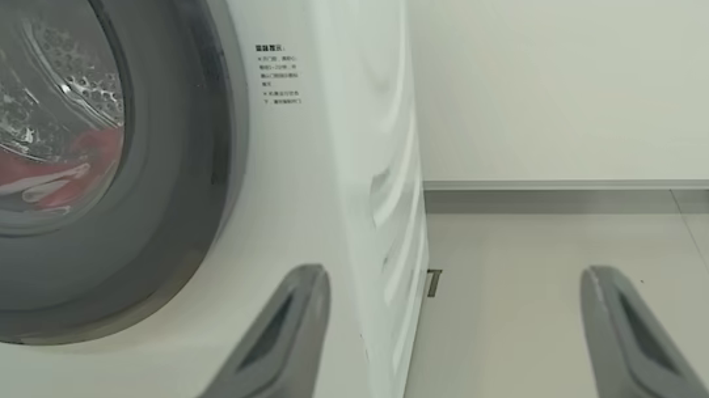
Is point x=396, y=85 or point x=57, y=320 the nearer one? That's point x=57, y=320.
Depth of point x=241, y=181 from the viewer? Maybe 54.3 centimetres.
How far is point x=610, y=232 from where the picture was taken? The depth is 116.1 centimetres.
Work out how far point x=505, y=208 is from the camera's viewpoint. Close to 129.1 centimetres.
camera to point x=25, y=275 distance pls Around 60.5 centimetres.
Checking: how far is point x=556, y=255 from my camera right now? It's 110.3 centimetres away.
